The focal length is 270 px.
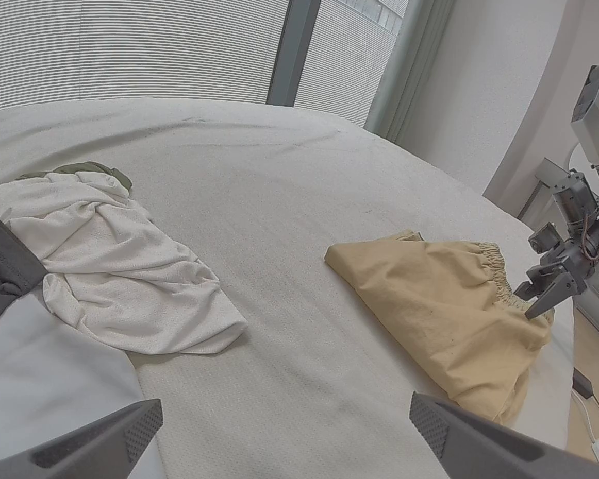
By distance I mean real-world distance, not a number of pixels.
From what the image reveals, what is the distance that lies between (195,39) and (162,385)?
1.367 meters

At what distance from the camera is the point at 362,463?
14.4cm

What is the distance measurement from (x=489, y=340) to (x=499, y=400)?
64 mm

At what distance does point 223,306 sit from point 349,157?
0.648m

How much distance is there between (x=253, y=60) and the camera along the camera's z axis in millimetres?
1243

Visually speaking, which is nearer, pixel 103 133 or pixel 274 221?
pixel 274 221

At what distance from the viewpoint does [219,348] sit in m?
0.190

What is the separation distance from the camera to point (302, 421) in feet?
0.533

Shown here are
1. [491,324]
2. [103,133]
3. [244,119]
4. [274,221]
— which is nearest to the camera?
[491,324]

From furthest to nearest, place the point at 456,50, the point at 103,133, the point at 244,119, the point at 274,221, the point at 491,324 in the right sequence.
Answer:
the point at 456,50, the point at 244,119, the point at 103,133, the point at 274,221, the point at 491,324

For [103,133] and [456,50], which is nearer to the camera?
[103,133]

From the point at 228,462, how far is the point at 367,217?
40.7 cm

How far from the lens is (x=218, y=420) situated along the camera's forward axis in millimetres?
147

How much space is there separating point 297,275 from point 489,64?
7.131ft

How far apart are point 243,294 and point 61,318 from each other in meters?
0.155

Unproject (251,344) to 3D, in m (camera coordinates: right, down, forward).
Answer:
(-0.039, 0.086, 0.205)

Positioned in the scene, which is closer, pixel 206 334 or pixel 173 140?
pixel 206 334

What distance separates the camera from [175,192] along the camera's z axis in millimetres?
357

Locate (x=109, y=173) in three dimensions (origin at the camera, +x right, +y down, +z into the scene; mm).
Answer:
(-249, -94, 301)

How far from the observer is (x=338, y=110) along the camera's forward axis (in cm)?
168.7

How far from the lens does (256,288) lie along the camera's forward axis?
0.847 ft

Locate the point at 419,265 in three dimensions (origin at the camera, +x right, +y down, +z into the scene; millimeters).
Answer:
(145, 29, 307)

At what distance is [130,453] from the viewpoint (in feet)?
0.187
